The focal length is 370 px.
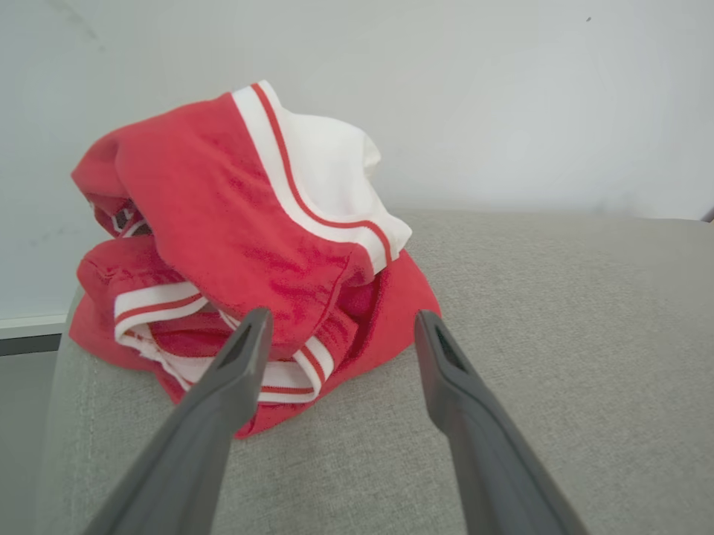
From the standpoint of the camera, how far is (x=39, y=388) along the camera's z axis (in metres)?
0.450

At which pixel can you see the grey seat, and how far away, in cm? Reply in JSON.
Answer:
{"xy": [577, 357], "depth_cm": 23.4}

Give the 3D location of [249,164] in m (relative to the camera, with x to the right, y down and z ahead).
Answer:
(-0.042, -0.039, 0.138)

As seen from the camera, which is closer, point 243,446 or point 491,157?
point 243,446

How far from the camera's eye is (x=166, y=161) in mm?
122

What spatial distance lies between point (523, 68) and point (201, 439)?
52.6cm

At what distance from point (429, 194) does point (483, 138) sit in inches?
3.95

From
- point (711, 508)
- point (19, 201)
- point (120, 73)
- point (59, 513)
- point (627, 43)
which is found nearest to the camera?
point (59, 513)

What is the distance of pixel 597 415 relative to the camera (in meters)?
0.201

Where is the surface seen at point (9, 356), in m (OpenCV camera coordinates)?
(-0.495, 0.125, 0.466)

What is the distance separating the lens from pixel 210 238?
121 millimetres

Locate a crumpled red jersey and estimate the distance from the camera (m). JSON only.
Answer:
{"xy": [243, 244], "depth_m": 0.129}

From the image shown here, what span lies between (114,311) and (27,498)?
0.440m

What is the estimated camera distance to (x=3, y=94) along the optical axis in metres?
0.292

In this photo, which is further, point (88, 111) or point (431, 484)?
point (88, 111)

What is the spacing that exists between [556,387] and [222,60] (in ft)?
1.246

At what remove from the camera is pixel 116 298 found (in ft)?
0.429

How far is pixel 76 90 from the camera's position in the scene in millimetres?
312

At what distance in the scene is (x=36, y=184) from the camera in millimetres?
349
